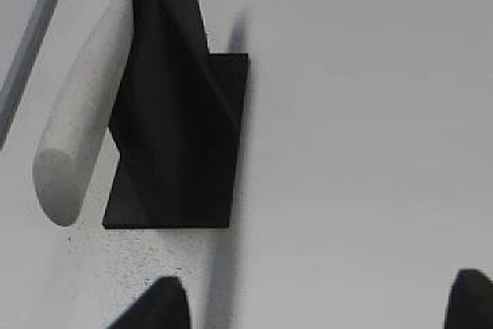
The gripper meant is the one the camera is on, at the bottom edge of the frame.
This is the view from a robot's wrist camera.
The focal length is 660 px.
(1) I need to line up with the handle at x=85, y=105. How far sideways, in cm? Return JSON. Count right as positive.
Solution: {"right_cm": -9.4}
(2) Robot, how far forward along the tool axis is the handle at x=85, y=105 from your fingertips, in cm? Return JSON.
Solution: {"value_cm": 16.6}
